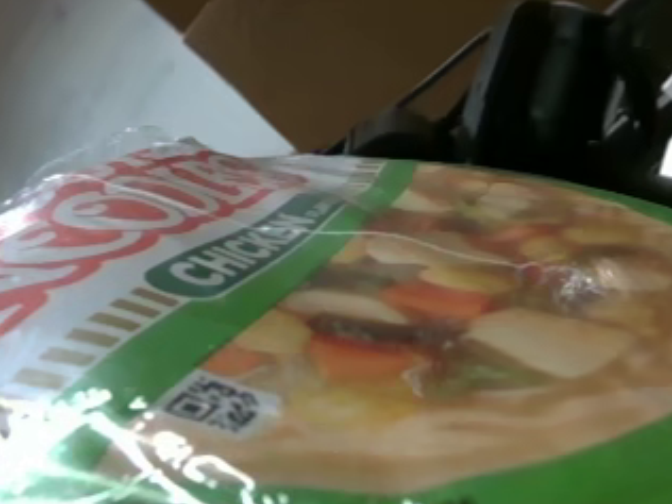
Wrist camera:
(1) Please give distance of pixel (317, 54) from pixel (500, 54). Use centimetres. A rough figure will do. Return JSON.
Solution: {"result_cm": 60}
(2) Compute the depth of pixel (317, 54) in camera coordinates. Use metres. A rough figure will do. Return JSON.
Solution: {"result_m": 0.91}
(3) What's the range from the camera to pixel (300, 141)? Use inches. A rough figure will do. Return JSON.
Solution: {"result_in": 38}
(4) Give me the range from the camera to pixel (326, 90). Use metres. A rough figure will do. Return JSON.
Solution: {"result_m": 0.93}
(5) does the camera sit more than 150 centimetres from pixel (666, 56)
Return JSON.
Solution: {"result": false}
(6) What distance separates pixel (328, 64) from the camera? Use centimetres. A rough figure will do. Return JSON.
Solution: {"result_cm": 92}
